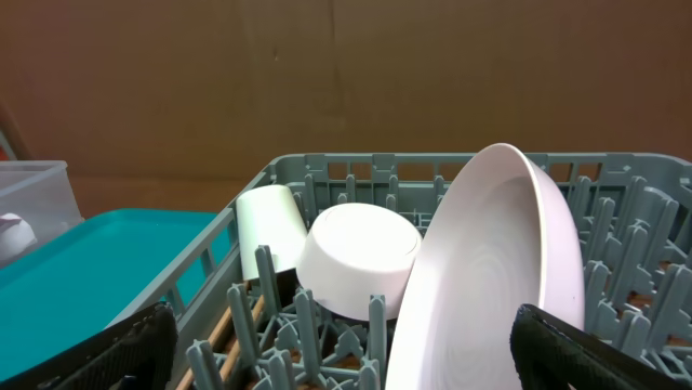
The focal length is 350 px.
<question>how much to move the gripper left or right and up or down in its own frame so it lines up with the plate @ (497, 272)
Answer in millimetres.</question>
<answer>You'd move 93 millimetres right and 60 millimetres down.</answer>
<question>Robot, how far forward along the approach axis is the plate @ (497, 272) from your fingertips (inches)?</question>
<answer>Roughly 4.0 inches.</answer>
